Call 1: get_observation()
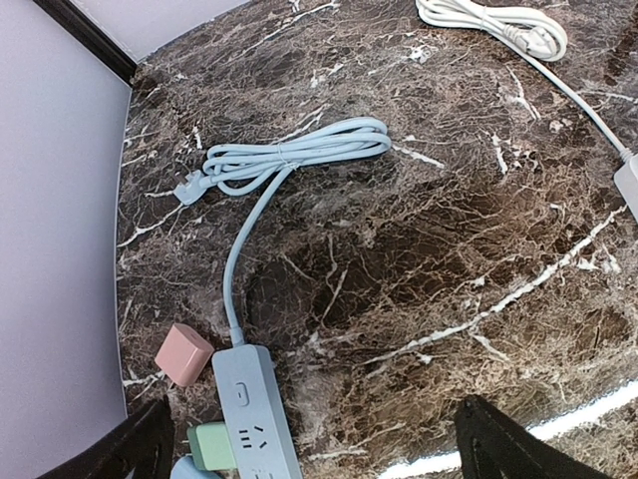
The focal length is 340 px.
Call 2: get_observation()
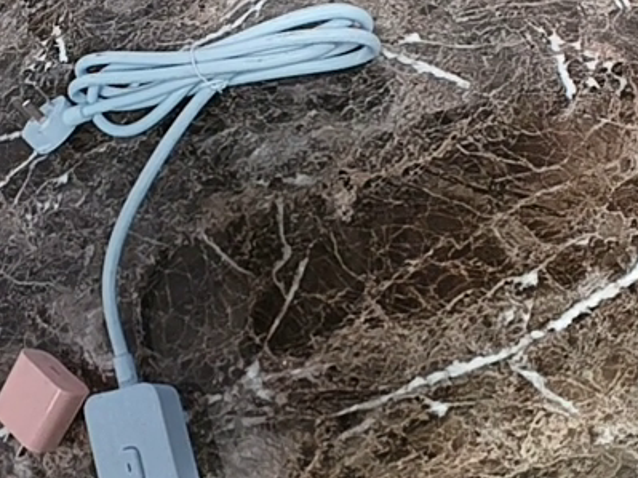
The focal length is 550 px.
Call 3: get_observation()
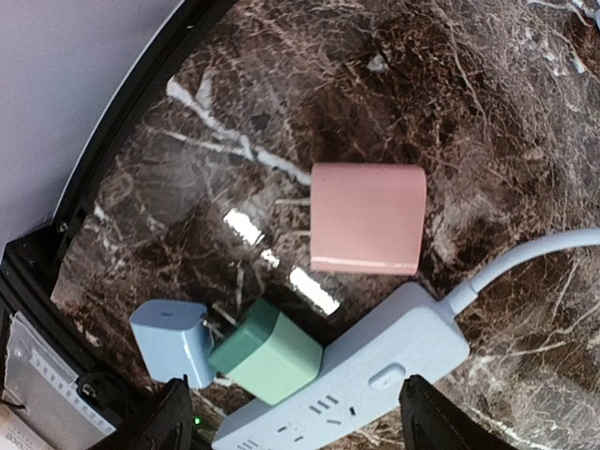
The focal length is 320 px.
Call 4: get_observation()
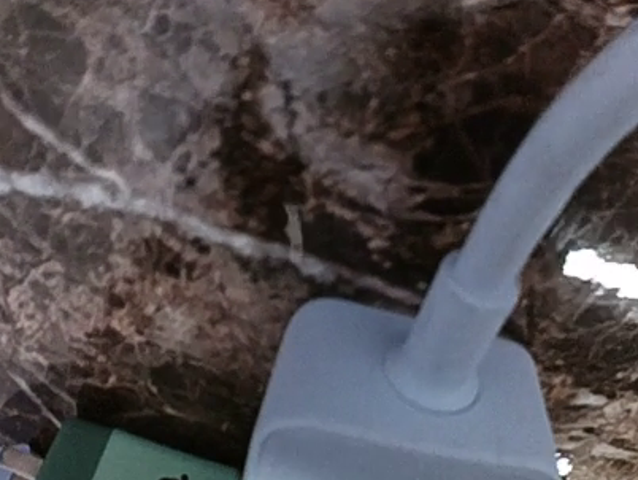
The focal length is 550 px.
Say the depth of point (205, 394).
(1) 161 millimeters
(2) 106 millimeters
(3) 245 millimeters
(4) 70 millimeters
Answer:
2
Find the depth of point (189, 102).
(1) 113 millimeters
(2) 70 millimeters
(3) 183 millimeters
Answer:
2
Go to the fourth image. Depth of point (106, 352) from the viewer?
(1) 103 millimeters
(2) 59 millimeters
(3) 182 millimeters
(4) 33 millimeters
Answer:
1
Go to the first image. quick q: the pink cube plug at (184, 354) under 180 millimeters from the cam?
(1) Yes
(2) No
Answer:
2
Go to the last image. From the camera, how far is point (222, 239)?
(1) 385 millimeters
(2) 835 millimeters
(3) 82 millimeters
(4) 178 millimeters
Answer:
3
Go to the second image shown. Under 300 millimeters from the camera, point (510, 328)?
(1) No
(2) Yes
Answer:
2
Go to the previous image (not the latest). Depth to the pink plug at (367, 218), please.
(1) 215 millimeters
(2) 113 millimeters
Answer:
2
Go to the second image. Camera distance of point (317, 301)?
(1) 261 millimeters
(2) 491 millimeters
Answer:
1
